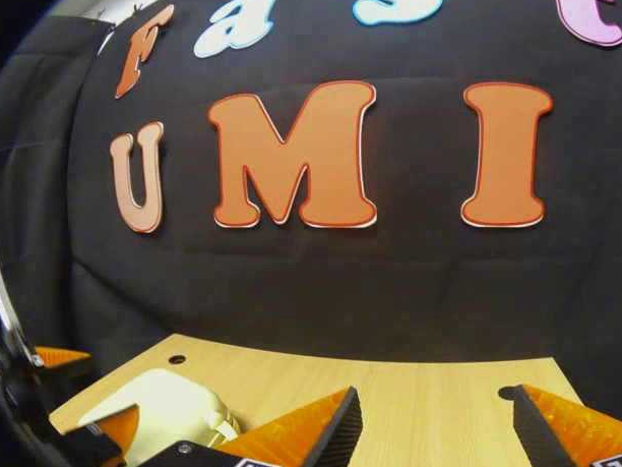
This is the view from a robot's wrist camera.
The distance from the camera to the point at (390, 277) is 25 inches.
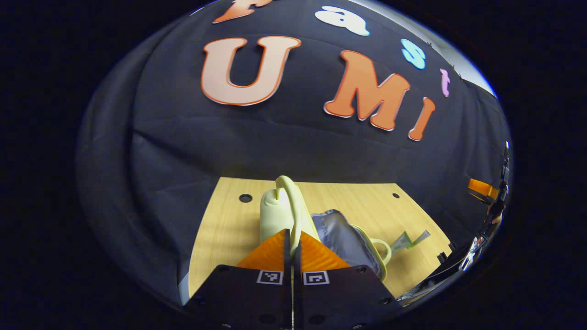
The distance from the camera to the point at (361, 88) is 17 inches.
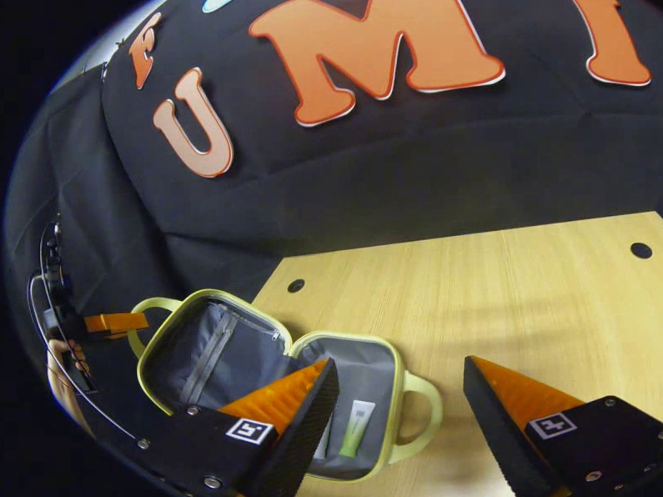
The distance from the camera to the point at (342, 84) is 15 inches.
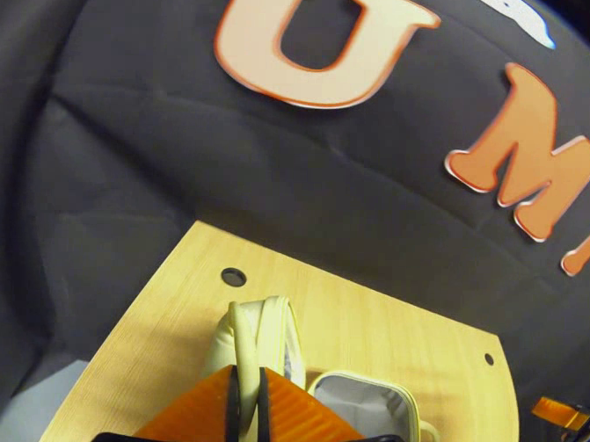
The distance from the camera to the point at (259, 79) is 17 inches.
